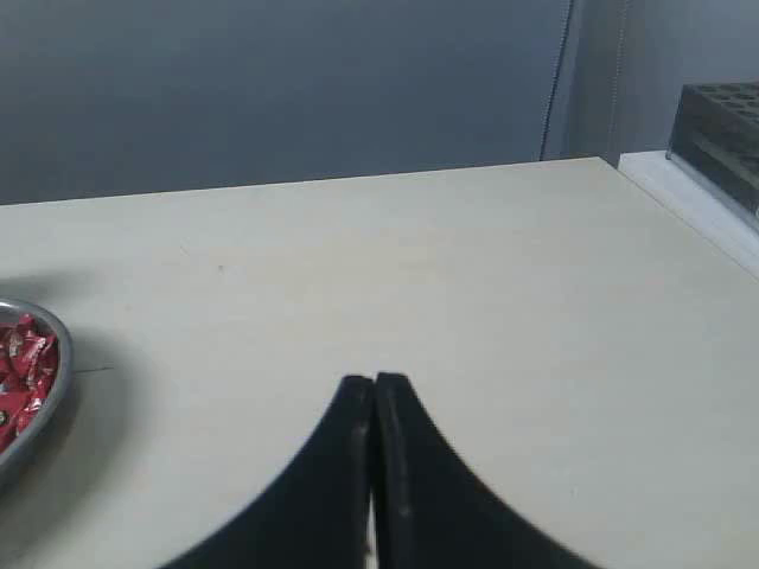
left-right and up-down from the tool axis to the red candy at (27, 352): 22.5 cm left / 11.9 cm down
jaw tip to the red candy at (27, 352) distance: 35.1 cm
